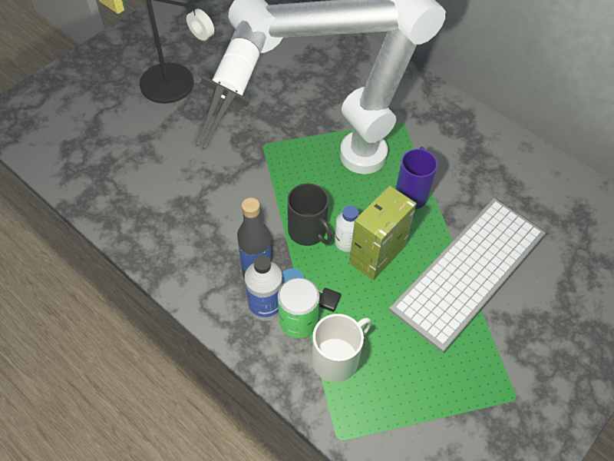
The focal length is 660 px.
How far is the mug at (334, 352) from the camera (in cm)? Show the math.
Real span ≈ 12.3 cm
Opposite edges: (326, 379), (346, 315)
Apparent span = sqrt((346 - 326)^2 + (379 - 315)^2) = 67 px
Distance from the camera = focal length * real span / apparent span = 660 * 12.3 / 67 = 121.2 cm
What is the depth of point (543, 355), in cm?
124.3
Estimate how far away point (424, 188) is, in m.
1.361
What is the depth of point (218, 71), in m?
1.212
